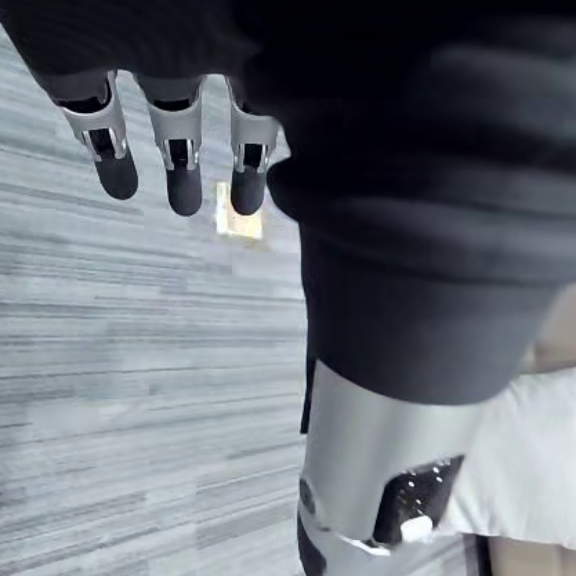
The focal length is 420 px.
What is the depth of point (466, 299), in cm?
6.3
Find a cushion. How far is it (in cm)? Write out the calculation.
Pixel: (532, 481)
Edge pixels: (533, 540), (561, 371)
Apparent size = √((561 - 533)² + (540 - 371)²) = 171 px
True size ≈ 39.7 cm
Distance from the camera = focal length × true size / apparent size = 420 × 39.7 / 171 = 97.5 cm
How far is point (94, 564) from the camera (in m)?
0.54
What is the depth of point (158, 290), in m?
0.64
